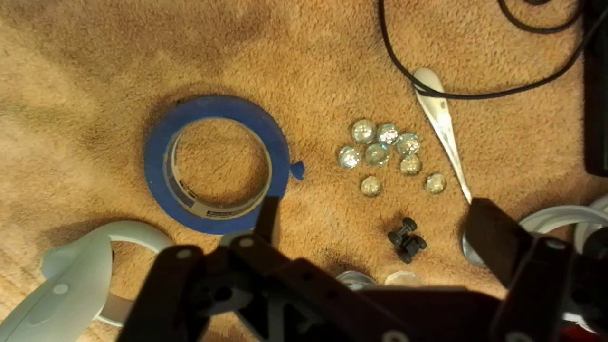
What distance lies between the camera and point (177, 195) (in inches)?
10.48

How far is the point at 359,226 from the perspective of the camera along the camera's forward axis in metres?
0.296

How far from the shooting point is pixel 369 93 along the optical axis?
0.269m

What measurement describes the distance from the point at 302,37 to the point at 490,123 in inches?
6.47

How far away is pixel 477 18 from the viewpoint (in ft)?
0.835

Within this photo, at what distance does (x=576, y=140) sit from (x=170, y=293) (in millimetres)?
332

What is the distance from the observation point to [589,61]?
0.266m

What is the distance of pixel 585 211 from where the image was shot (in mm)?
276

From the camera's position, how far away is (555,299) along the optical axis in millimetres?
83

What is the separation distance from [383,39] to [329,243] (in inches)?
6.84

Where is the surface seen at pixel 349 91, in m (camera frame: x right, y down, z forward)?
(0.033, -0.062, 0.269)

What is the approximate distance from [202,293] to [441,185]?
0.792ft

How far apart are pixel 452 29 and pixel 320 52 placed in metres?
0.099

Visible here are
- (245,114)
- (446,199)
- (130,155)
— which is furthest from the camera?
(446,199)

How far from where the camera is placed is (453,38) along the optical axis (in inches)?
10.22

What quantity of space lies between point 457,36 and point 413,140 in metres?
0.083

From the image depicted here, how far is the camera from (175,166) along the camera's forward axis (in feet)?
0.927

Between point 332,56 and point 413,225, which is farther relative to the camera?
point 413,225

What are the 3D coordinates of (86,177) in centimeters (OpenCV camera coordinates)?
(-17.8, 0.4, 28.2)

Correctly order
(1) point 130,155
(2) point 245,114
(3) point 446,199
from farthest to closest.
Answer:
(3) point 446,199 → (1) point 130,155 → (2) point 245,114

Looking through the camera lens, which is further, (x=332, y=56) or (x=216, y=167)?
(x=216, y=167)

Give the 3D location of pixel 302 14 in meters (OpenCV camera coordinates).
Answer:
(-0.003, -0.113, 0.250)

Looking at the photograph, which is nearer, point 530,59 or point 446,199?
point 530,59
